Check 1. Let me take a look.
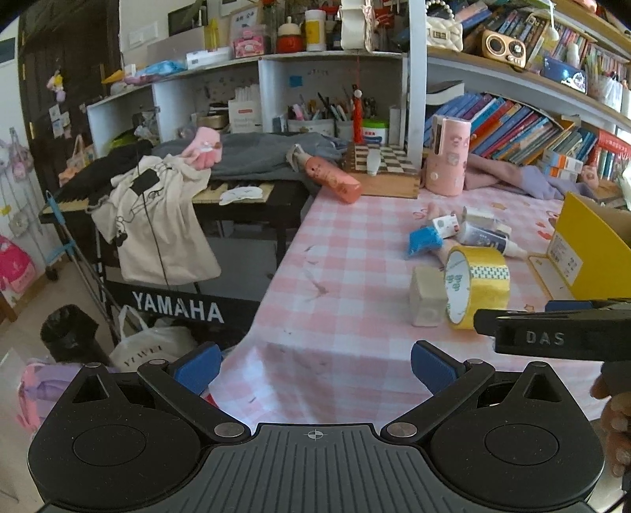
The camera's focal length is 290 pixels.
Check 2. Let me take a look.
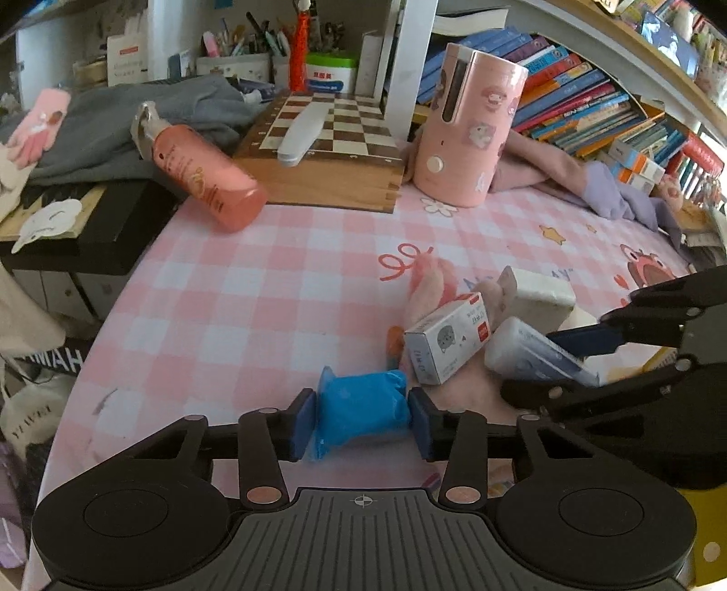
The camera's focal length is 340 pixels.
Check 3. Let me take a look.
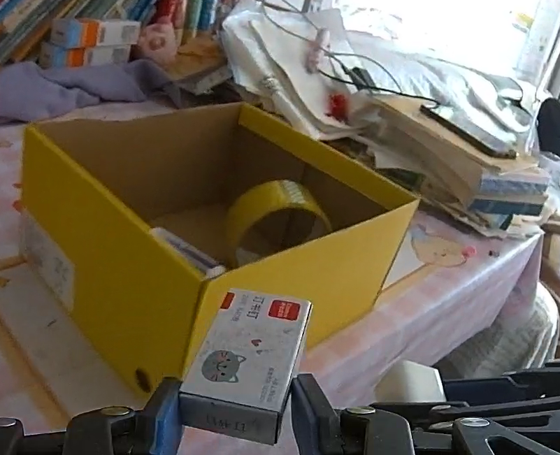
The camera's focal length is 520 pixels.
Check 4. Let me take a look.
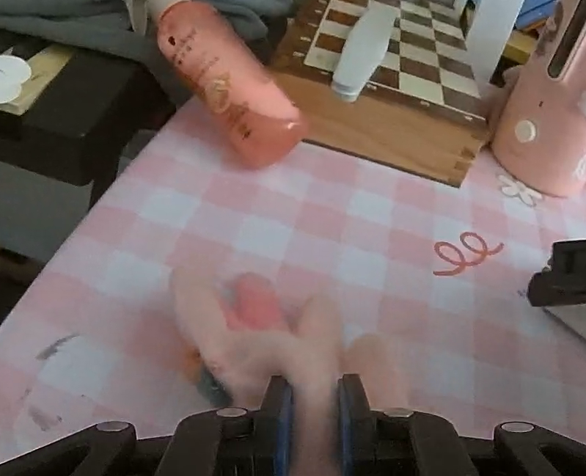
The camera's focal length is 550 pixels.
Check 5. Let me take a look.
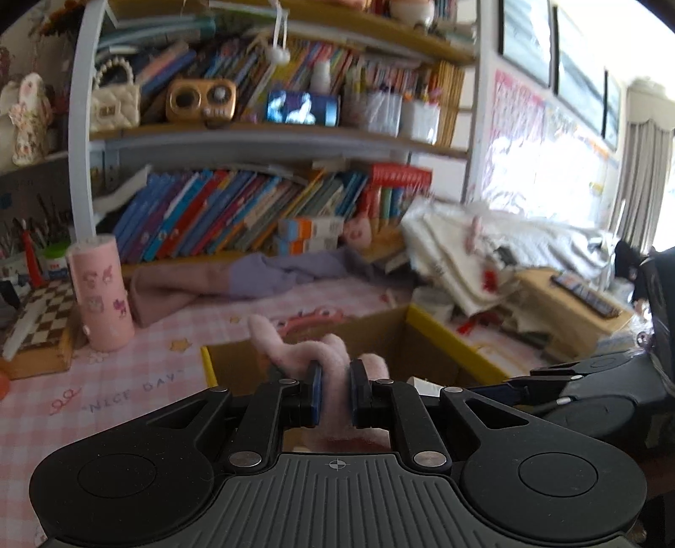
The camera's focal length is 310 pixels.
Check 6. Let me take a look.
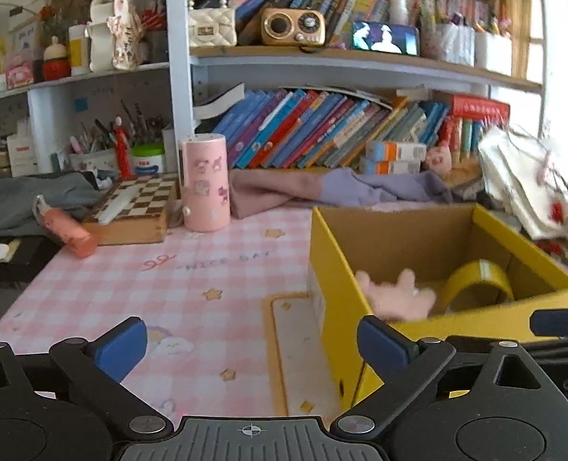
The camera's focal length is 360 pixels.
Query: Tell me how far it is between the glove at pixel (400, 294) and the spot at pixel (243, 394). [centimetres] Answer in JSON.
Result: {"estimate_cm": 20.4}
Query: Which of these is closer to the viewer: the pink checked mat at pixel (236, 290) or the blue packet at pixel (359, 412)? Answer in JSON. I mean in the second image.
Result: {"estimate": "blue packet"}
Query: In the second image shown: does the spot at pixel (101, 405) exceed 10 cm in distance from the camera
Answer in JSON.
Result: {"estimate": true}
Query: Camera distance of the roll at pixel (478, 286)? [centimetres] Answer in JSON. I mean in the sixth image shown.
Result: {"estimate_cm": 35.5}
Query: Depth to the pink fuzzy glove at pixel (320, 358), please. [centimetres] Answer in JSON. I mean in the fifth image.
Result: {"estimate_cm": 12.9}
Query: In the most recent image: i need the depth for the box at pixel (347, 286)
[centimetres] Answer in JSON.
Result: {"estimate_cm": 28.7}
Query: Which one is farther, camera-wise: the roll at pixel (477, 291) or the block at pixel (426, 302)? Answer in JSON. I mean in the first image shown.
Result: {"estimate": "block"}
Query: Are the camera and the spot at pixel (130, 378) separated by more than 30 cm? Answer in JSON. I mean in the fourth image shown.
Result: {"estimate": false}
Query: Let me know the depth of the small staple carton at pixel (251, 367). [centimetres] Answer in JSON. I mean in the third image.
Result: {"estimate_cm": 14.3}
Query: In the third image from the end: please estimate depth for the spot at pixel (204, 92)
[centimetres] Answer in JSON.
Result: {"estimate_cm": 31.2}
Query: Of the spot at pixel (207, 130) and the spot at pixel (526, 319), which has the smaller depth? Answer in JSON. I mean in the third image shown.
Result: {"estimate": "spot at pixel (207, 130)"}
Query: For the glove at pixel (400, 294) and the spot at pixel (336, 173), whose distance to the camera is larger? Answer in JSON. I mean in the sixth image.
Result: {"estimate": "spot at pixel (336, 173)"}
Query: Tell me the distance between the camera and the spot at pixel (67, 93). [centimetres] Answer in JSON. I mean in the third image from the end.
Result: {"estimate_cm": 32.7}
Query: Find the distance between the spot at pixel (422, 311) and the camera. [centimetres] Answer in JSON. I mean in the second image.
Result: {"estimate_cm": 18.6}
